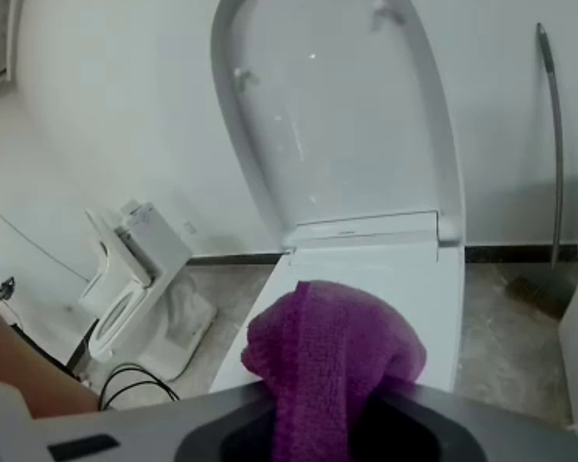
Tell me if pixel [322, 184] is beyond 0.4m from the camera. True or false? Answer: True
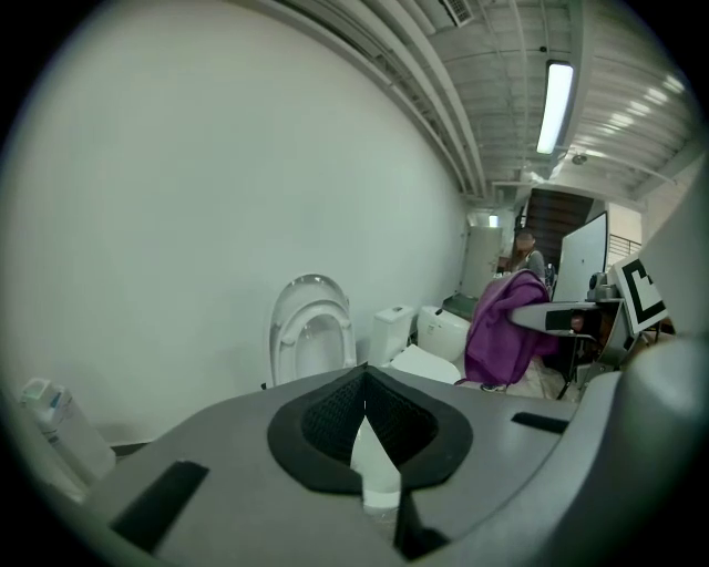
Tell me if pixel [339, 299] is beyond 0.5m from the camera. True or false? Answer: True
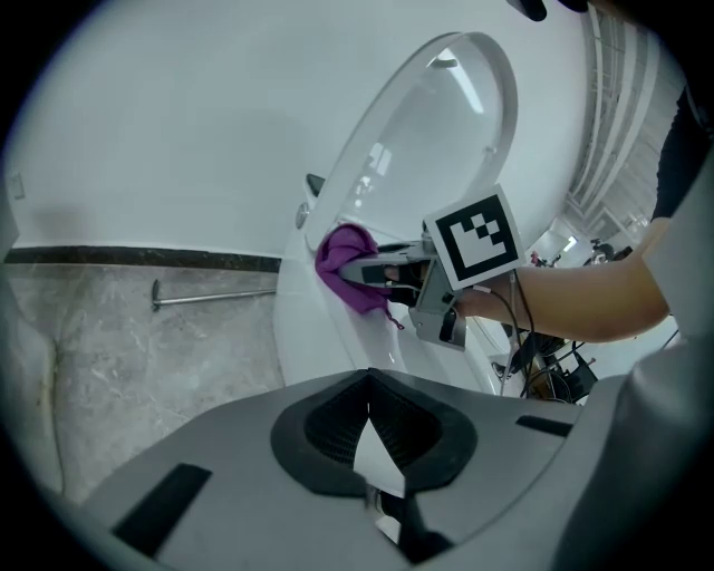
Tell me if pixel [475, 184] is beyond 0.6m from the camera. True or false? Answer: False
